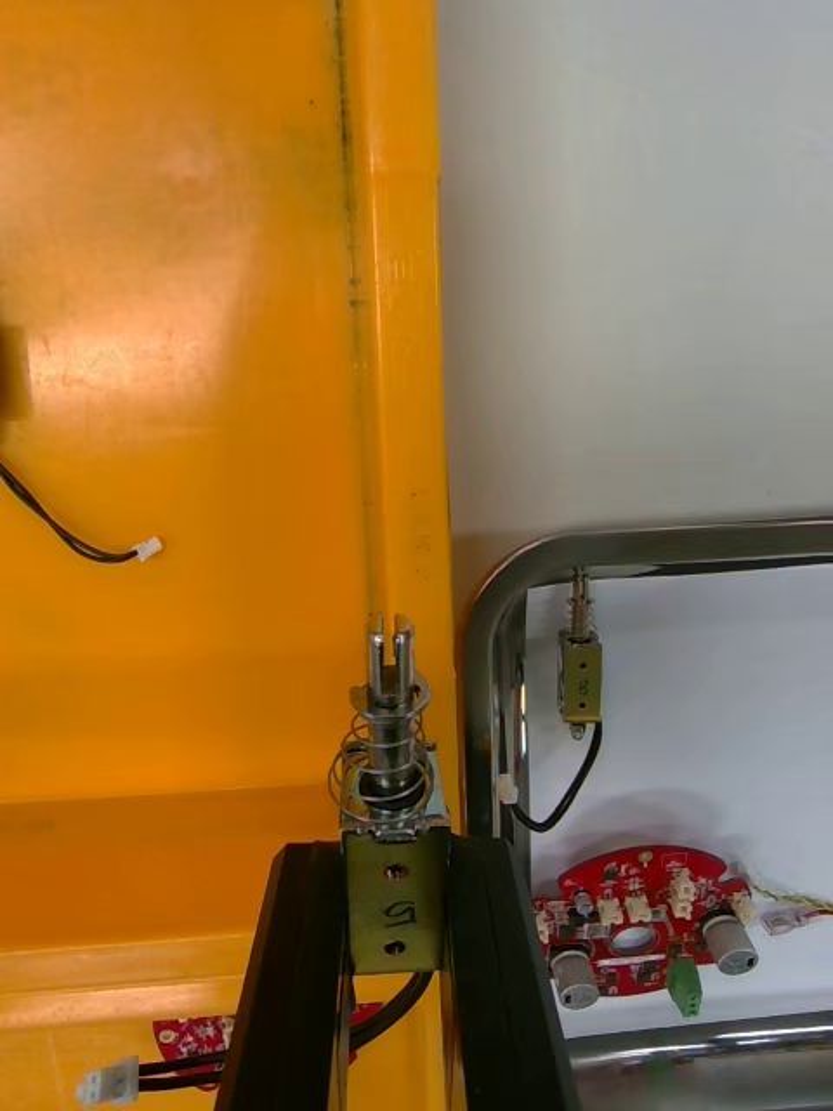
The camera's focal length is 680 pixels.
<question>If this photo were flipped top-to-bottom, on which side of centre would the green connector be: left or right? Answer in JSON.</question>
<answer>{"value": "right"}</answer>
<question>If the left and right halves of the photo were swapped, would the green connector end up in the right half? Answer in JSON.</question>
<answer>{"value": "no"}</answer>
